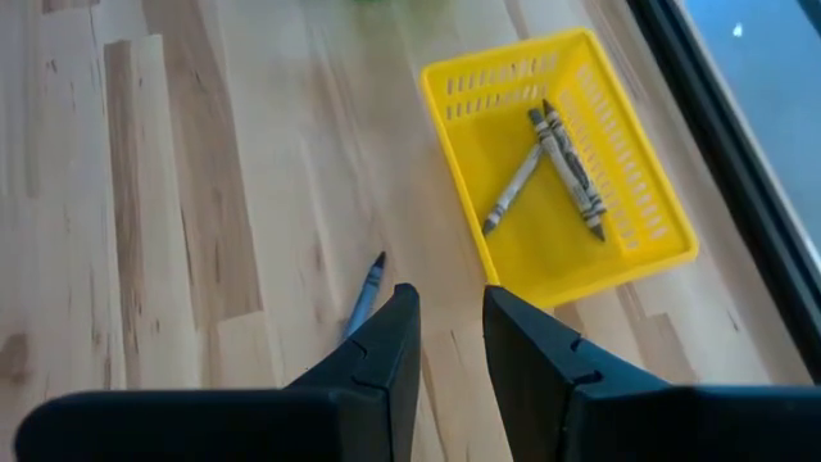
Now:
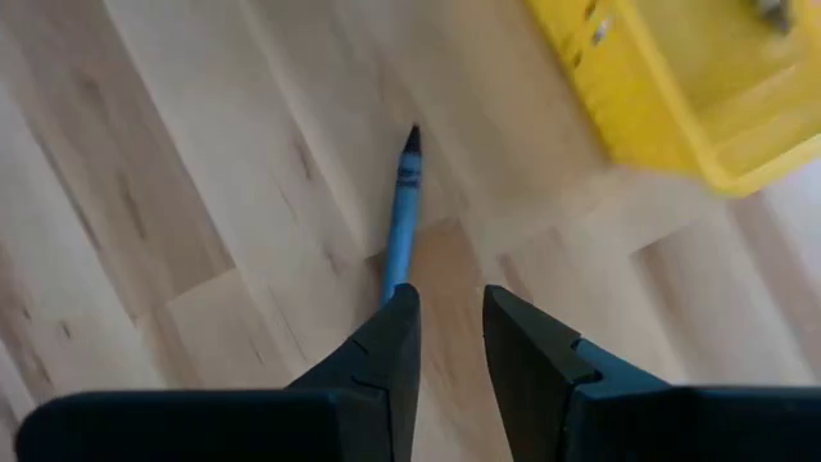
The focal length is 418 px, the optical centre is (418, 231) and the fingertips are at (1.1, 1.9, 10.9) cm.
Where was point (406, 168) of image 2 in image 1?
[372, 274]
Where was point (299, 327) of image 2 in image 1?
[288, 355]
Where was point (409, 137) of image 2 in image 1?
[378, 258]
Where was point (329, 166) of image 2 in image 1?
[331, 264]
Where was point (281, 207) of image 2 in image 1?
[298, 281]
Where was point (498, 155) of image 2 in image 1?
[427, 278]
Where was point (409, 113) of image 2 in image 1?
[382, 244]
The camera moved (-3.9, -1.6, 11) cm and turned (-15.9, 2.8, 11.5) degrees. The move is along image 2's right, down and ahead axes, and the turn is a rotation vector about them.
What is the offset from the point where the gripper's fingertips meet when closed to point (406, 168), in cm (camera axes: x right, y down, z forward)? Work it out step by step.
Match in image 1: (372, 274)
Lens distortion: small
With the camera's turn undone = (372, 274) rotated by (15.9, -2.8, -11.5) degrees = (349, 168)
Shift in x = 349 - 406 = -57 px
Pixels from centre = 349 - 418 = -69 px
Depth = (focal length · move right - pixels from centre · move ahead) / shift = (418 · (-3.9) - (-69) · 11) / (-57) = (-1630.2 - (-759)) / (-57) = -871.2 / (-57) = 15.3 cm
Right of the camera = (x - centre x) · depth / focal length = (406 - 418) · 15.3 / 418 = -0.4 cm
Down from the camera = (y - centre y) · depth / focal length = (168 - 231) · 15.3 / 418 = -2.3 cm
Offset = (right, down, depth) - fingertips = (-0.4, -2.3, 15.3) - (1.1, 1.9, 10.9) = (-1.5, -4.2, 4.4) cm
Between the fingers? no
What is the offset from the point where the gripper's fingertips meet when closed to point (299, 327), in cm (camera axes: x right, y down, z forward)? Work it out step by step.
Match in image 1: (288, 355)
Lens distortion: small
With the camera's turn undone = (288, 355) rotated by (15.9, -2.8, -11.5) degrees = (288, 261)
Shift in y = 261 - 327 = -66 px
Pixels from centre = 261 - 231 = 30 px
Depth = (focal length · move down - pixels from centre · move ahead) / shift = (418 · (-1.6) - 30 · 11) / (-66) = (-668.8 - 330) / (-66) = -998.8 / (-66) = 15.1 cm
Right of the camera = (x - centre x) · depth / focal length = (299 - 418) · 15.1 / 418 = -4.3 cm
Down from the camera = (y - centre y) · depth / focal length = (327 - 231) · 15.1 / 418 = 3.5 cm
Offset = (right, down, depth) - fingertips = (-4.3, 3.5, 15.1) - (1.1, 1.9, 10.9) = (-5.4, 1.6, 4.2) cm
Between the fingers? no
